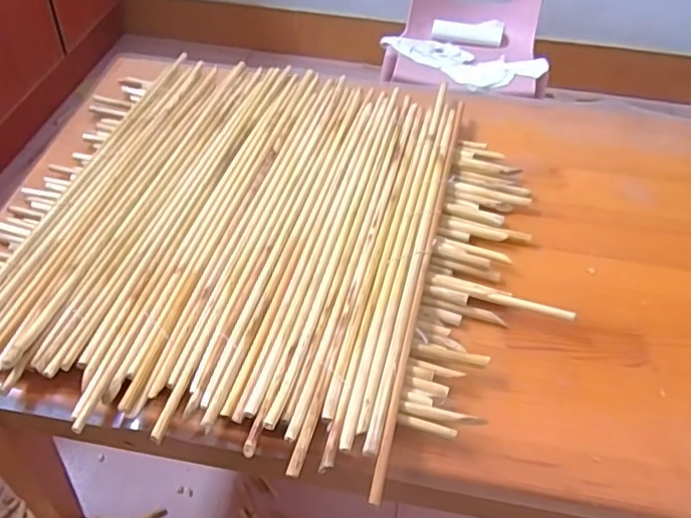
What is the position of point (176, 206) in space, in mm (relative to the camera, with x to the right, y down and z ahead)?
(-181, -54, 630)

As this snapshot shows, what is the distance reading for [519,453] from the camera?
1.588 feet

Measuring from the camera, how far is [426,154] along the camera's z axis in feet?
2.347

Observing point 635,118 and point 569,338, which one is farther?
point 635,118

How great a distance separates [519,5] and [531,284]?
850 millimetres

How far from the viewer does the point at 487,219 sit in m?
0.664

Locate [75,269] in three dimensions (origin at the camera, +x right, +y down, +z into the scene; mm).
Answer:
(-260, 11, 554)

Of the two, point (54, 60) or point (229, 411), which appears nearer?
point (229, 411)

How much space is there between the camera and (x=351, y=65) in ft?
5.520

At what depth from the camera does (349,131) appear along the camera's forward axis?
2.427ft

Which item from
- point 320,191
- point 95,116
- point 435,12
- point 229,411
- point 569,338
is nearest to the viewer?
point 229,411

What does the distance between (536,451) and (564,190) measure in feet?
1.152

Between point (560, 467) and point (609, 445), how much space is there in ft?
0.170

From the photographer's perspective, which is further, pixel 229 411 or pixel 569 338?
pixel 569 338

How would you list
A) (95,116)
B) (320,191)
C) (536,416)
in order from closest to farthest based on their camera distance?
(536,416), (320,191), (95,116)

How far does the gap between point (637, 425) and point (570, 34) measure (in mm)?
1407

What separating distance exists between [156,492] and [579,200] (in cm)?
70.7

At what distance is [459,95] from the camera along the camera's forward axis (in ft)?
2.721

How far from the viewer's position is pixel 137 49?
1701 millimetres

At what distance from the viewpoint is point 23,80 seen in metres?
1.290

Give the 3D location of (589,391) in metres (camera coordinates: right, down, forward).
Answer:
(0.214, 0.119, 0.541)

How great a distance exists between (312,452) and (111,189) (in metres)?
0.374

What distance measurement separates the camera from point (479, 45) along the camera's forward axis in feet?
4.288
